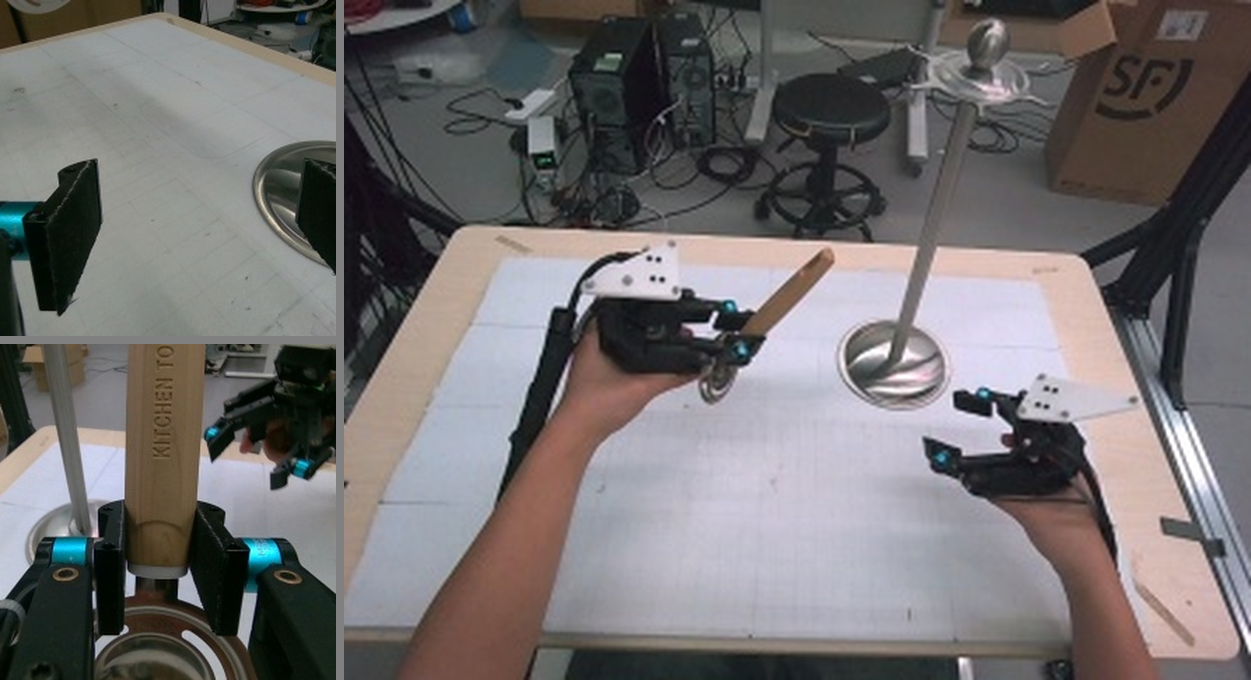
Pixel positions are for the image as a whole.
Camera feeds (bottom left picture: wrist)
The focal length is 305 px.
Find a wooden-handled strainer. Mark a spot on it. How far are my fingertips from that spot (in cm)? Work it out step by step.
Where the fingertips would meet: pixel (155, 532), depth ~ 11.4 cm
Wooden-handled strainer: pixel (161, 449), depth ~ 8.3 cm
Ahead = object depth - fingertip depth = 8.3 - 11.4 = -3.1 cm
Right of the fingertips ~ -0.1 cm
Down from the fingertips ~ -2.4 cm
Straight-line distance = sqrt(ahead**2 + right**2 + down**2) = sqrt((-3.1)**2 + (-0.1)**2 + (-2.4)**2) = 3.9 cm
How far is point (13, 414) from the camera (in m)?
1.31
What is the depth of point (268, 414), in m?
0.31
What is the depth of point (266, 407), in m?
0.30
